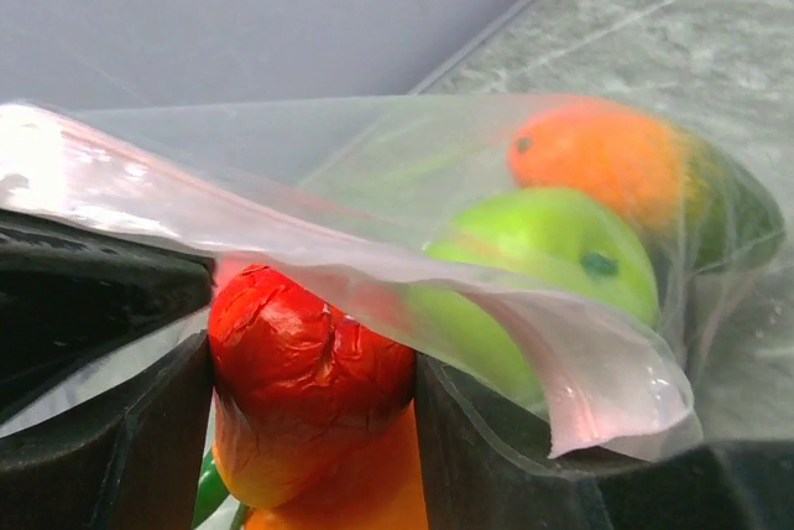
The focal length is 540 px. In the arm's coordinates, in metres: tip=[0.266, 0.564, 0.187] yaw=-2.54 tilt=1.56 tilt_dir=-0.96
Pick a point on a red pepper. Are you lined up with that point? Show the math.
Red pepper: at (308, 347)
Spot straight below the gripper: (314, 348)
Offset right in the picture ≈ 0.014 m
Offset up in the picture ≈ -0.019 m
Picture right, in the arm's axes = (cos(yaw), sin(yaw)) = (cos(-2.54), sin(-2.54)) = (-0.824, -0.566)
Picture up, in the arm's axes = (-sin(yaw), cos(yaw)) = (0.566, -0.824)
Move = offset right × picture right + offset up × picture up = 0.014 × (-0.824, -0.566) + (-0.019) × (0.566, -0.824) = (-0.022, 0.008) m
Target = tip + move = (0.266, 0.564) + (-0.022, 0.008) = (0.244, 0.572) m
Length of the move = √((-0.022)² + 0.008²) = 0.023 m
Lined up (within 0.02 m)? 0.023 ≥ 0.02, so no
